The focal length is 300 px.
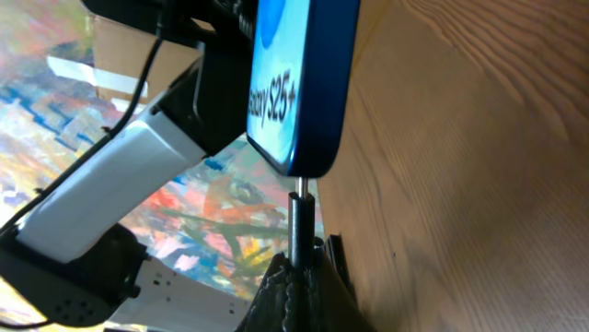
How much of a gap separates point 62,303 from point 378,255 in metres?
0.403

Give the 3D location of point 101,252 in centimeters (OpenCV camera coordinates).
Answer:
(-19.7, 9.1, 30.7)

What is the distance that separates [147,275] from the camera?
335mm

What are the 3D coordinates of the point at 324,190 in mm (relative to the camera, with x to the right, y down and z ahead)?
(81, 64, 741)

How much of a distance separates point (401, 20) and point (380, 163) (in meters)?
0.281

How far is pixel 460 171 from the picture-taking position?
35.6cm

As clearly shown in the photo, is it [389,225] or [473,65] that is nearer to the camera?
[473,65]

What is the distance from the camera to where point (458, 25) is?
1.360 feet

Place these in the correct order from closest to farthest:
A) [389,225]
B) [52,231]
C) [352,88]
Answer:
[52,231] < [389,225] < [352,88]

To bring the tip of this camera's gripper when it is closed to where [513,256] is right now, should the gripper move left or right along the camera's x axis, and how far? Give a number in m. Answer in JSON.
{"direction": "right", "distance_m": 0.206}

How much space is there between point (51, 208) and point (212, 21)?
20.4 centimetres

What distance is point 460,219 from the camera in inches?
13.41

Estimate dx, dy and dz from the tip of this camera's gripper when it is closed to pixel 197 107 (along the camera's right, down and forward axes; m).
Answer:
(-0.068, -0.076, 0.121)

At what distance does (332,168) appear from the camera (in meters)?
0.722

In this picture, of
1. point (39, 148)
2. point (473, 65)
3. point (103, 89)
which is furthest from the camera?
point (39, 148)

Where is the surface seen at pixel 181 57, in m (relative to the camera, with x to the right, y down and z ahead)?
(-0.263, -0.256, 0.712)

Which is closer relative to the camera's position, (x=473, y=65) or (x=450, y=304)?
(x=450, y=304)

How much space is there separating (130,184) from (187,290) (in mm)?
171

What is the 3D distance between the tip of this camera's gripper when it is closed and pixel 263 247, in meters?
1.257

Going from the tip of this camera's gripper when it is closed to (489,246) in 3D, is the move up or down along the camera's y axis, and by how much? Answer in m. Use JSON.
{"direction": "down", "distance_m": 0.048}

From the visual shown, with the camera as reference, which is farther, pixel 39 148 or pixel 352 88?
pixel 39 148

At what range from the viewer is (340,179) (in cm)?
66.9

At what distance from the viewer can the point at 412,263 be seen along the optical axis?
0.397 meters

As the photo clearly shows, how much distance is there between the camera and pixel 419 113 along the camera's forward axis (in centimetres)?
45.5

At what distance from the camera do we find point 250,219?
116.7cm

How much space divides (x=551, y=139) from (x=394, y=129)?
0.825 ft

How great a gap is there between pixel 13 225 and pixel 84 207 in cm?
6.4
